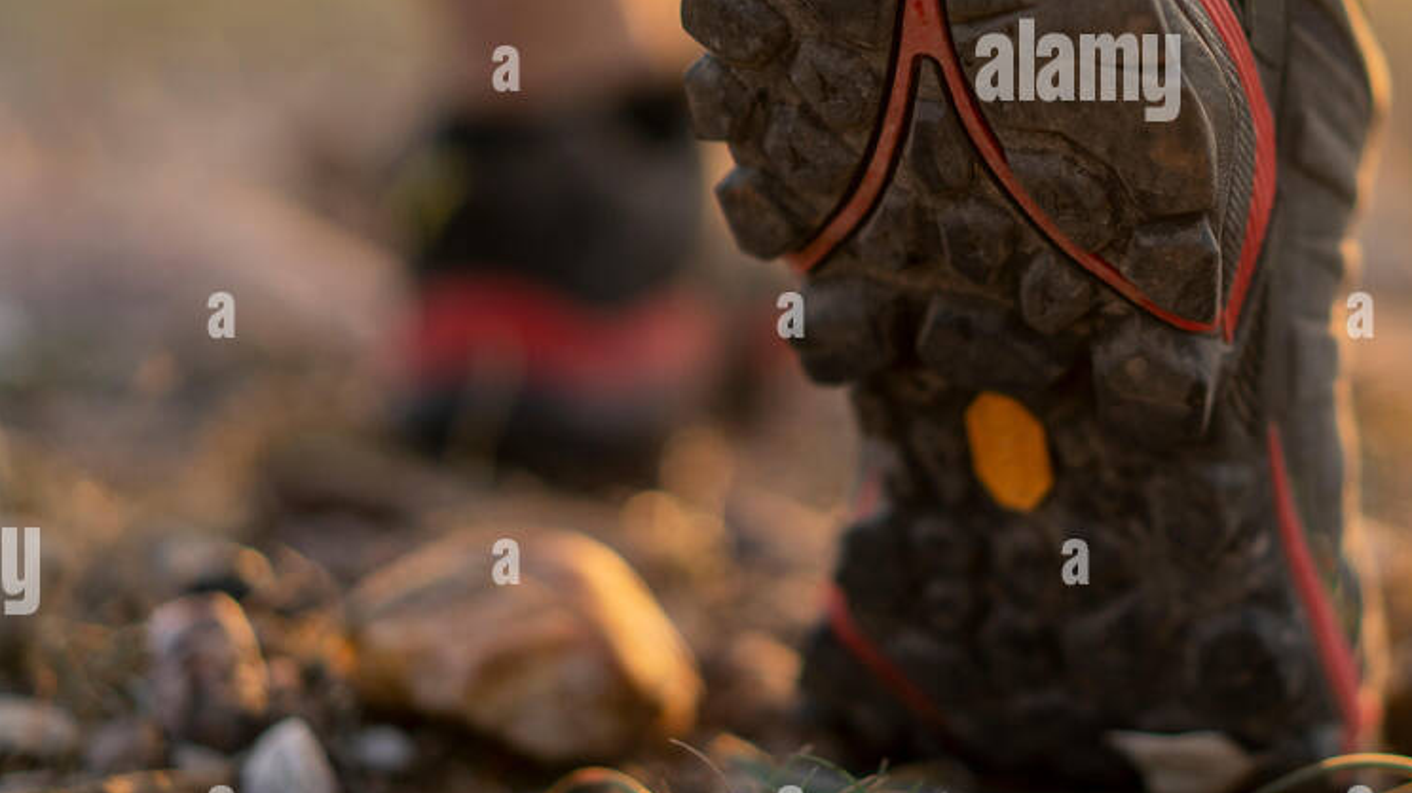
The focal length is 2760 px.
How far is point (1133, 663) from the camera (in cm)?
49.5
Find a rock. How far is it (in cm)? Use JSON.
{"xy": [526, 647], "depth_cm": 54.0}
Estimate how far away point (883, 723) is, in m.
0.523
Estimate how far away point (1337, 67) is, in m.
0.498
